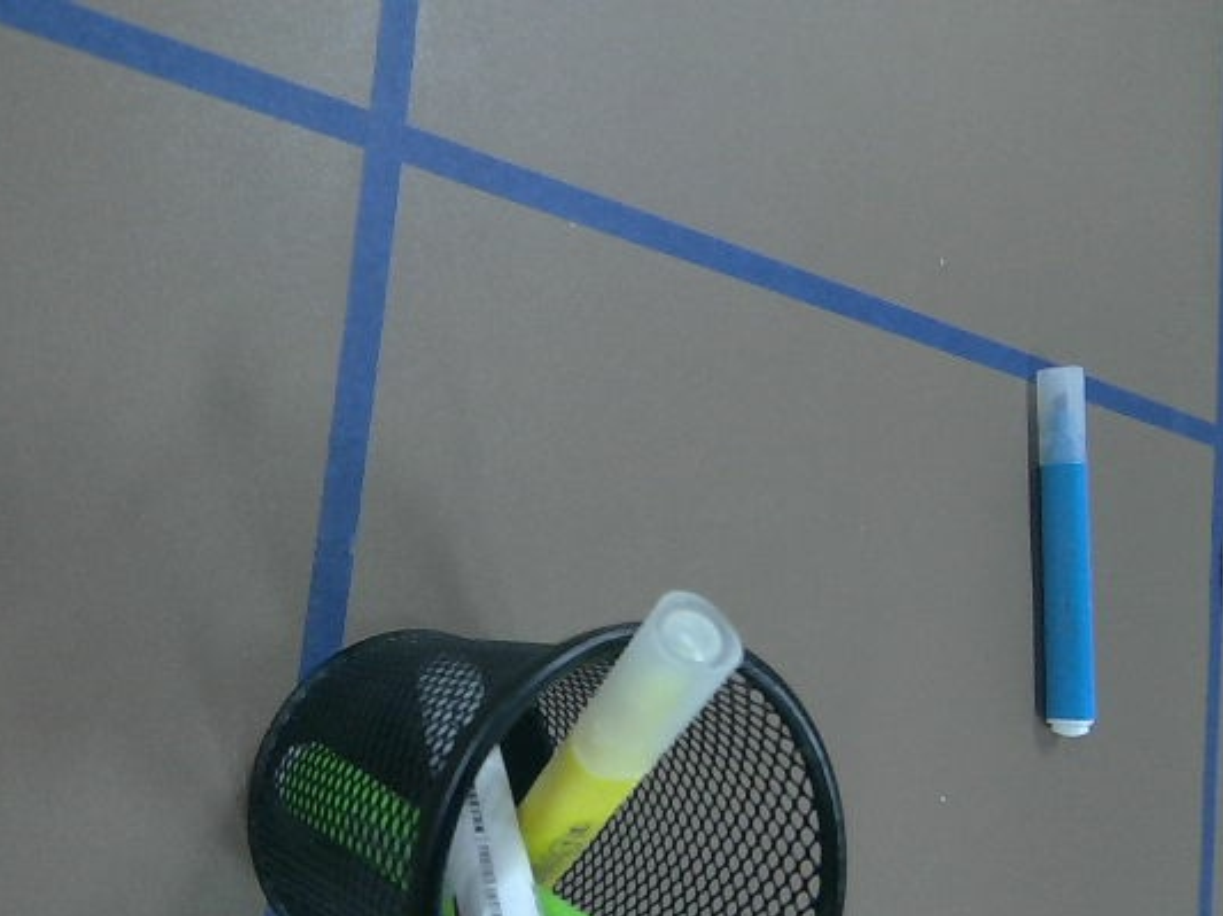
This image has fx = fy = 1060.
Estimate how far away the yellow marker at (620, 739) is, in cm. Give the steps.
Real size ≈ 1.4 cm
Opposite edges: (585, 711), (652, 764)
Size in the image = sqrt((652 - 585)^2 + (764 - 711)^2) = 85 px
Distance from the camera = focal length * real size / size in the image = 1060 * 1.4 / 85 = 17.5 cm
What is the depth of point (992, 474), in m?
0.378
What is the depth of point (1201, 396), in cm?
44.9
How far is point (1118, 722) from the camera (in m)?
0.411
